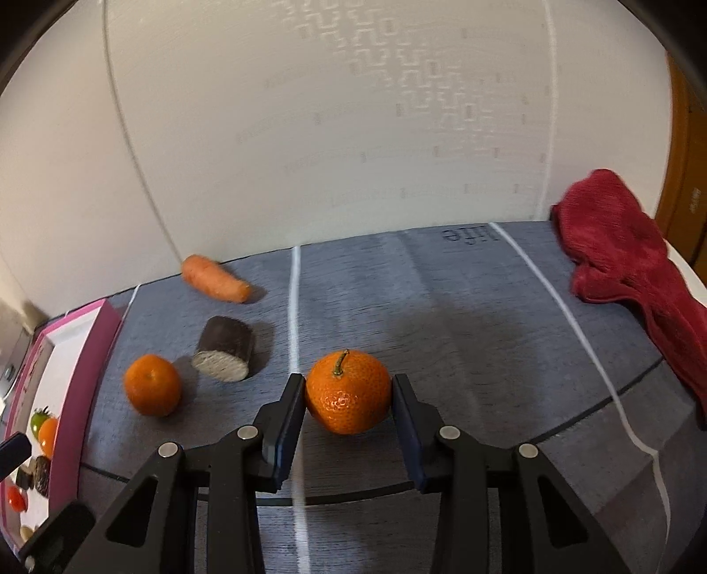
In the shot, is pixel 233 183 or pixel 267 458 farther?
pixel 233 183

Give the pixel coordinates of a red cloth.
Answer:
(627, 256)

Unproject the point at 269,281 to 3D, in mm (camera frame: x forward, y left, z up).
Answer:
(217, 65, 22)

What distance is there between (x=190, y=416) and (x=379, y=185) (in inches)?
8.92

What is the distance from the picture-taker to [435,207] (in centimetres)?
23.4

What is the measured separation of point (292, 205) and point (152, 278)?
0.608 feet

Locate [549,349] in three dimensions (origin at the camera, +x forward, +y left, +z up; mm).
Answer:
(136, -128, -27)

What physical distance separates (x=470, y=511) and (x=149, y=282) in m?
0.341

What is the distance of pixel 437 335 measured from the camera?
158 millimetres

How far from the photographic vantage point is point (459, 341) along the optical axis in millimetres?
152

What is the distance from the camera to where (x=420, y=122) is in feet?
0.578

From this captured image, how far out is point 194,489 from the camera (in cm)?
6.2

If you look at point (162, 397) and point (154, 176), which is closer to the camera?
point (162, 397)

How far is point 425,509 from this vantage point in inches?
3.63

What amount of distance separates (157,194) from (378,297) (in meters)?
0.218

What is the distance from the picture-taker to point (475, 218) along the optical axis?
0.801 feet

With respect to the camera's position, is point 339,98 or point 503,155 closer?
point 339,98

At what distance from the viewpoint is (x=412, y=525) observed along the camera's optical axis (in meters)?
0.088

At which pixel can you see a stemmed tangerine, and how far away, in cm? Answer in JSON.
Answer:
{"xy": [344, 380], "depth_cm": 10.4}
